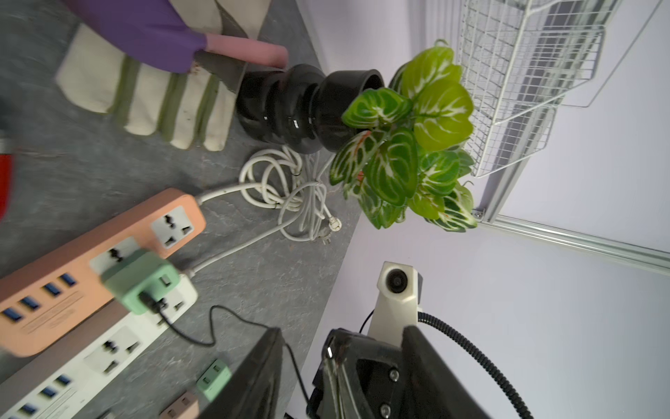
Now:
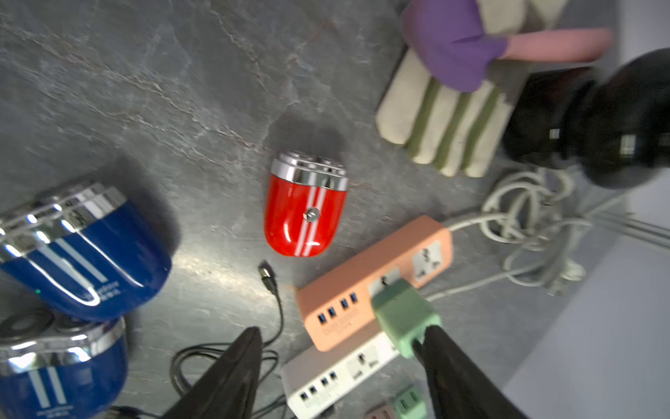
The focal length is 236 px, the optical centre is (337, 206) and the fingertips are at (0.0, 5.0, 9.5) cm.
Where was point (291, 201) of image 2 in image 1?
out of view
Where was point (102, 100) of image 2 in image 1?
out of view
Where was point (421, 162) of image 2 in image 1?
[140, 133]
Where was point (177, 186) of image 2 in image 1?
out of view
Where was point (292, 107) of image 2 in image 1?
out of view
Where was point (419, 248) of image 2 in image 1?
[157, 215]
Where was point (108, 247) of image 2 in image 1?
out of view
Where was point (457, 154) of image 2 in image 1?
[188, 129]
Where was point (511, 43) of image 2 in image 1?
[208, 40]
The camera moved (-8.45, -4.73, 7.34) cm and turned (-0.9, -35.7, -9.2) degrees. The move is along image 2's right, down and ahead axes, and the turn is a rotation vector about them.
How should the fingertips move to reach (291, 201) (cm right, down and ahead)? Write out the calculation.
Match in image 1: out of view, so can't triangulate
Depth by eye ≈ 14.6 cm
Right of the camera = (x - centre x) * depth / focal length = (291 - 337) * 14.6 / 236 = -2.8 cm
Down from the camera = (y - centre y) * depth / focal length = (201 - 206) * 14.6 / 236 = -0.3 cm
From the fingertips = (right, down, depth) - fingertips = (-2.8, -0.3, 14.6) - (0.0, 5.0, 9.5) = (-2.8, -5.3, 5.1) cm
Is that point where the fingertips would close? no
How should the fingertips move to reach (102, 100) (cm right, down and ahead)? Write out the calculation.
Match in image 1: out of view, so can't triangulate
Depth by eye ≈ 12.3 cm
Right of the camera ≈ -12.4 cm
Down from the camera ≈ -5.2 cm
From the fingertips = (right, down, depth) - fingertips = (-12.4, -5.2, 12.3) - (0.0, 5.0, 9.5) = (-12.4, -10.2, 2.8) cm
Is that point where the fingertips would close? no
